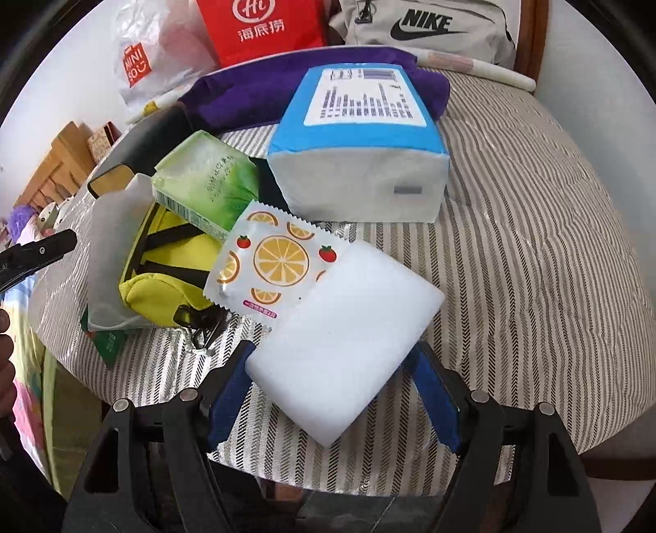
If this photo were rotated 90 degrees counterclockwise, would the green packet at (x=206, y=180) end up nearer the bottom or top? -> bottom
Sweeping your eyes right to left across the picture, which one do you see second, the green packet at (x=206, y=180) or the white foam sponge? -> the green packet
Compared with the green packet at (x=206, y=180), does the white foam sponge have more room between it and the photo's top edge? -> yes
Scrolling through this picture from its upper end, which of the white foam sponge or the green packet at (x=206, y=180) do you come across first? -> the green packet
